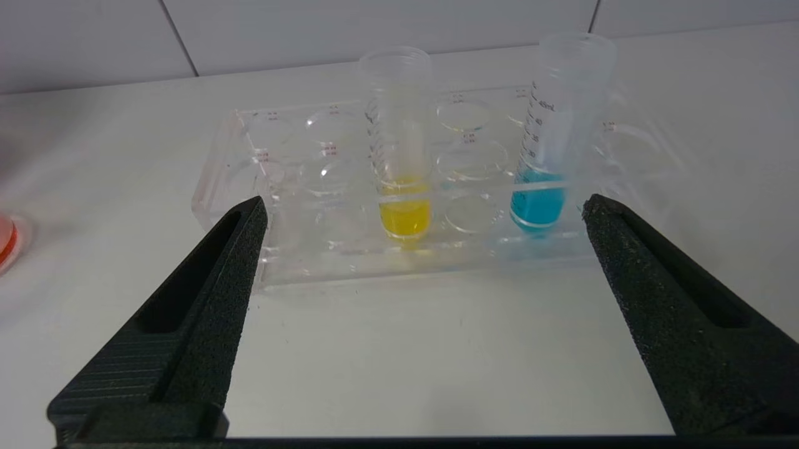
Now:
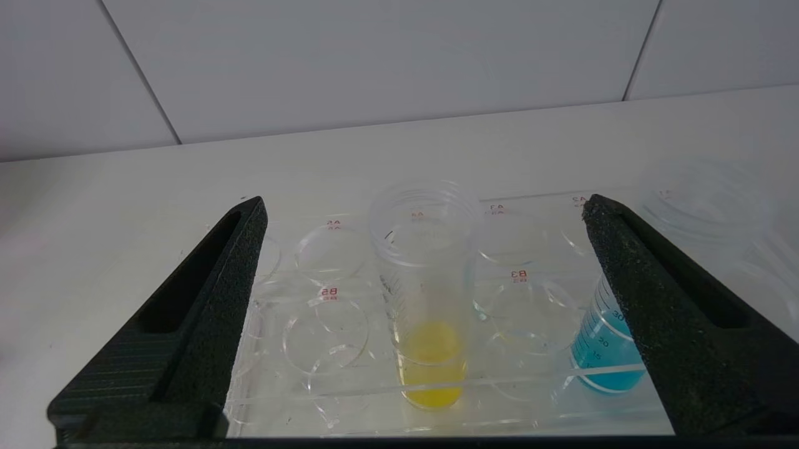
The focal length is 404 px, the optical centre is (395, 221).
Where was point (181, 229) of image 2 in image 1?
[204, 141]
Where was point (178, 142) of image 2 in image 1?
[196, 74]
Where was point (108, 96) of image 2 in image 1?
[134, 30]
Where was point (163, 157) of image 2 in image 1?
[183, 87]
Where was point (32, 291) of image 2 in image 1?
[85, 187]
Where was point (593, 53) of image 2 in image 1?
out of view
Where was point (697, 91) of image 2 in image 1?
[651, 32]
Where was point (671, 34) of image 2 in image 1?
out of view
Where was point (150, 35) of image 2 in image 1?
out of view
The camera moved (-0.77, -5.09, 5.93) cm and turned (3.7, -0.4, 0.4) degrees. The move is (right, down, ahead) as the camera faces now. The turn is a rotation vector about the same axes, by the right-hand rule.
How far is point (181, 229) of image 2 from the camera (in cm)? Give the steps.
Match in image 1: (204, 141)
Lens distortion: small
With the camera's turn undone = (204, 141) rotated by (-3.7, 0.4, -0.4) degrees = (209, 169)
Shift in y = 169 - 229 = -60 px
Pixels from centre = 169 - 221 = -52 px
Depth = (focal length × move down - pixels from centre × move ahead) / shift = (404 × (-5.09) - (-52) × 5.93) / (-60) = (-2056.36 - (-308.36)) / (-60) = -1748 / (-60) = 29.1 cm
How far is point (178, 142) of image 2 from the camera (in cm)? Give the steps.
Match in image 1: (196, 74)
Lens distortion: small
With the camera's turn undone = (196, 74) rotated by (-3.7, 0.4, -0.4) degrees = (203, 105)
Shift in y = 105 - 142 = -37 px
Pixels from centre = 105 - 221 = -116 px
Depth = (focal length × move down - pixels from centre × move ahead) / shift = (404 × (-5.09) - (-116) × 5.93) / (-37) = (-2056.36 - (-687.88)) / (-37) = -1368.48 / (-37) = 37.0 cm
